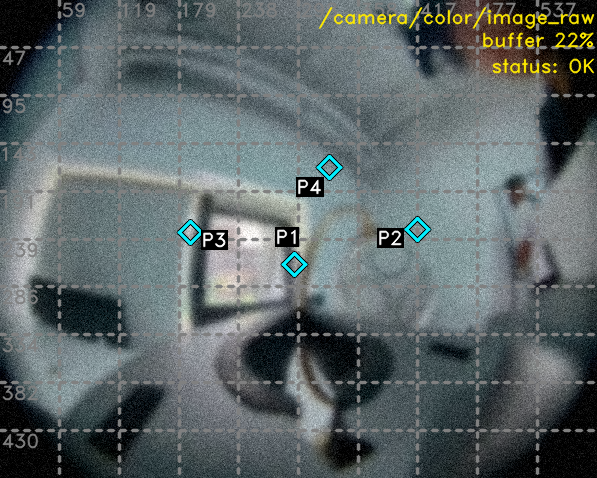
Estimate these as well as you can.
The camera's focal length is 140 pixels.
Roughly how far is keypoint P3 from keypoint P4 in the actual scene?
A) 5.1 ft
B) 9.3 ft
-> A)
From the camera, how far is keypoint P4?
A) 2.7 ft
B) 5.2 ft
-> B)
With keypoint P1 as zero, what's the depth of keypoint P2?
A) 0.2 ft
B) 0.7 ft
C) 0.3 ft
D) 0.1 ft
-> B)
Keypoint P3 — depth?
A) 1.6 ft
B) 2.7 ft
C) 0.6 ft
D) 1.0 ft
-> B)
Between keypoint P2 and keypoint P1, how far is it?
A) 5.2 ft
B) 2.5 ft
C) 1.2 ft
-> A)
